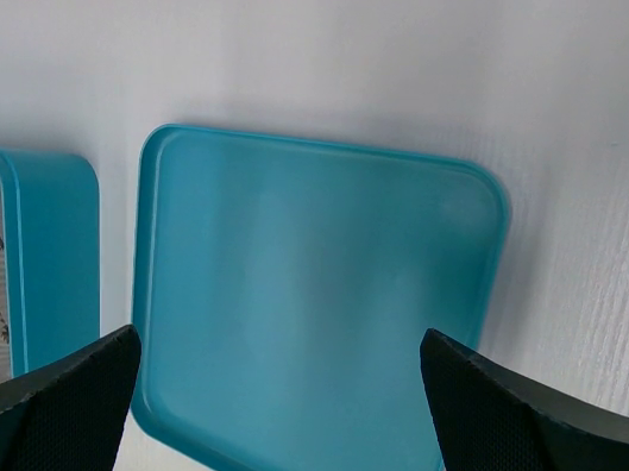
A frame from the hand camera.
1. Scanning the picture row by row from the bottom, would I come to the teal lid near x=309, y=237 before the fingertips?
No.
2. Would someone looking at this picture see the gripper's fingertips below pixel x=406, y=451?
No.
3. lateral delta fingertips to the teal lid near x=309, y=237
Probably 1.3 centimeters right.
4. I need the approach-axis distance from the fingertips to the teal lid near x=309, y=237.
Something like 7.9 centimeters.
